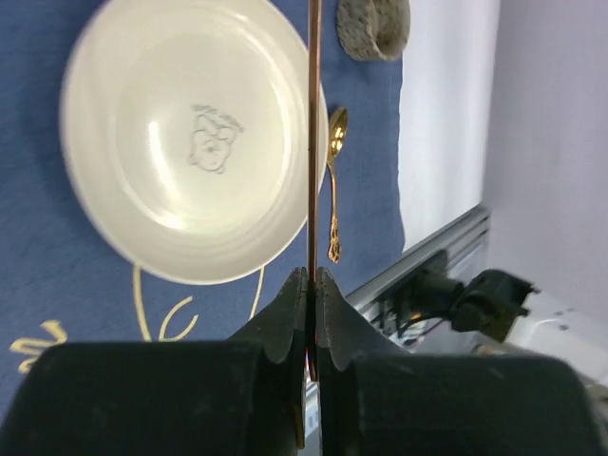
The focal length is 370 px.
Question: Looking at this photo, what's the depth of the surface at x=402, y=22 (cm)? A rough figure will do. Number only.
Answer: 36

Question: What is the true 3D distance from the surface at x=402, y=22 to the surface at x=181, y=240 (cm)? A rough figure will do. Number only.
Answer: 29

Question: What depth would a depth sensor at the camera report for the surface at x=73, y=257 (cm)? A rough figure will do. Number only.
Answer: 22

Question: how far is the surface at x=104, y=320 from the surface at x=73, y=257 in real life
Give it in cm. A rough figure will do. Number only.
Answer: 5

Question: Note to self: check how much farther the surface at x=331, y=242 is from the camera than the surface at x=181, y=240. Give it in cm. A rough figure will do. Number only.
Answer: 14

